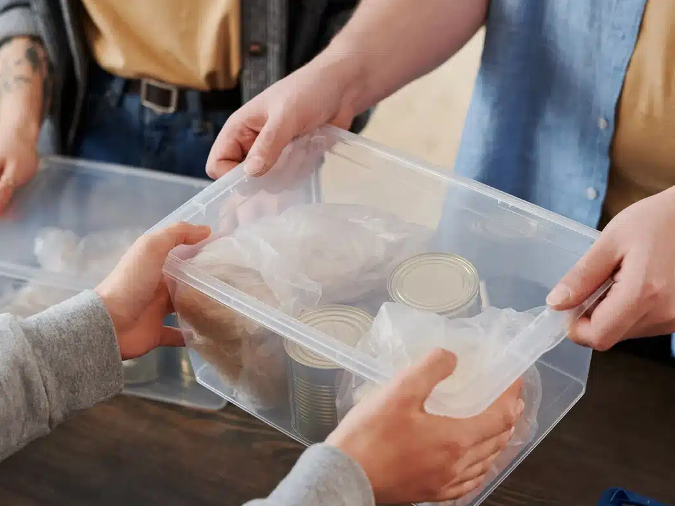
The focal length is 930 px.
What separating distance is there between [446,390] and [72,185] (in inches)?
29.4

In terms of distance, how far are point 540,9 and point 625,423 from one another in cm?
49

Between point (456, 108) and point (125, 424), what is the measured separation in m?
2.37

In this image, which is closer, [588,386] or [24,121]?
[588,386]

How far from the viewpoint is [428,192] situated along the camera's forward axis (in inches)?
36.4

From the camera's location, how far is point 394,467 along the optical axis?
0.70m

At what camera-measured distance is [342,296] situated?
821 millimetres

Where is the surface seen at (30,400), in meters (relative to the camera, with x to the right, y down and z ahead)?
(-0.26, 0.13, 0.78)

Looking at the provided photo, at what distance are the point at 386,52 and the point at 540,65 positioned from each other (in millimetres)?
200

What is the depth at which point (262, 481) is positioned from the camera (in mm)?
922

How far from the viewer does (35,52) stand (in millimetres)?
1352

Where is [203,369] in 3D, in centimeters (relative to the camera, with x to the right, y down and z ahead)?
(-13, 11, 90)

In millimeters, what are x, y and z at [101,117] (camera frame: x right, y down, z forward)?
(-370, -213, 1446)

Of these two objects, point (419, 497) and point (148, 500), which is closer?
point (419, 497)

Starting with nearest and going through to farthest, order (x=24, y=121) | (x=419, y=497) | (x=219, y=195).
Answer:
(x=419, y=497) < (x=219, y=195) < (x=24, y=121)

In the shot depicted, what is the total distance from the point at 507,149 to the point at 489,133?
3cm

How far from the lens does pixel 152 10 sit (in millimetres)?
1305

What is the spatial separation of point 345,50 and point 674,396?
525mm

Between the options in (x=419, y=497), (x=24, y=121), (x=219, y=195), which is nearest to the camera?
(x=419, y=497)

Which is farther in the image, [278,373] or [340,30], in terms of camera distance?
[340,30]

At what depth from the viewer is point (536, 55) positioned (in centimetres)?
116

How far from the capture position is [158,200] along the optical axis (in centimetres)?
127

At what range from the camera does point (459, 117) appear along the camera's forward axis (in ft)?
10.3
